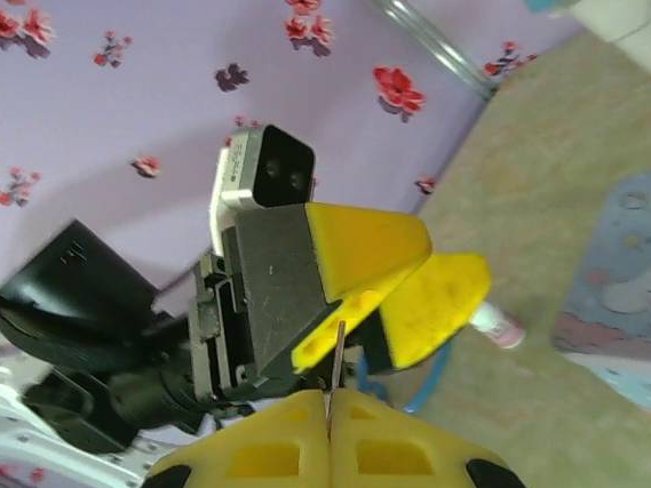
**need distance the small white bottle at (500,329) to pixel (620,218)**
146 millimeters.

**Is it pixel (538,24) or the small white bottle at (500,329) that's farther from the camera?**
Pixel (538,24).

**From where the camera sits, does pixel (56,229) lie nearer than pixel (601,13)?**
No.

